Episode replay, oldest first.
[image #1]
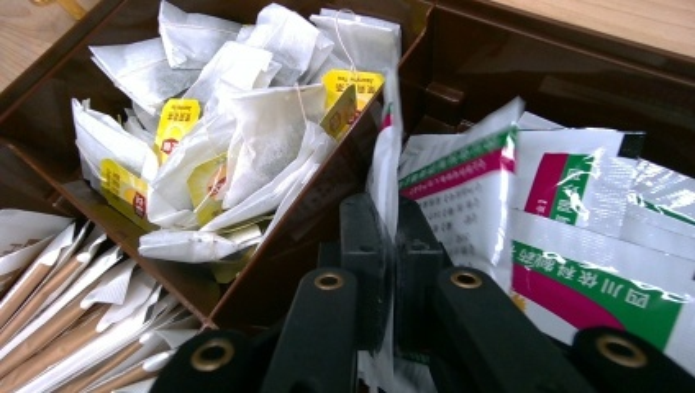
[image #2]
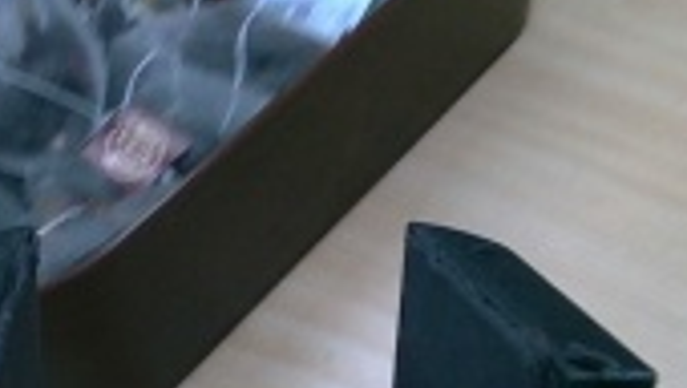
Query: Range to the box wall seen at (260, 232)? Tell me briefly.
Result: Around 21.8 centimetres.
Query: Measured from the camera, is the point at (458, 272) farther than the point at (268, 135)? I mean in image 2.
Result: no
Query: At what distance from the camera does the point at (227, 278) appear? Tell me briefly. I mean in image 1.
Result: The point at (227, 278) sits about 12.2 centimetres away.
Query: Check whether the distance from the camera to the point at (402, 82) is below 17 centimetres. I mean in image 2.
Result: no
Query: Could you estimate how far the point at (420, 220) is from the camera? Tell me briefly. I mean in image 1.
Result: I'd estimate 8.8 centimetres.
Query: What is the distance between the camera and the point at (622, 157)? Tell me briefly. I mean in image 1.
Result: About 10.0 centimetres from the camera.
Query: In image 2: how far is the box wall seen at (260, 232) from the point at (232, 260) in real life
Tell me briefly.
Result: Best guess: 1.1 centimetres.
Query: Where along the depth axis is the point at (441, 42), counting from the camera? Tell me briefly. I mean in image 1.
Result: The camera is 13.1 centimetres from the point at (441, 42).
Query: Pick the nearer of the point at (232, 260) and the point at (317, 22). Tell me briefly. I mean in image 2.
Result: The point at (232, 260), by the look of it.
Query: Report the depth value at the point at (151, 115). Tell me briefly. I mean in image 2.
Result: That's 21.8 centimetres.
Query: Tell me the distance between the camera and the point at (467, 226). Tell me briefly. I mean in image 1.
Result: Around 11.0 centimetres.
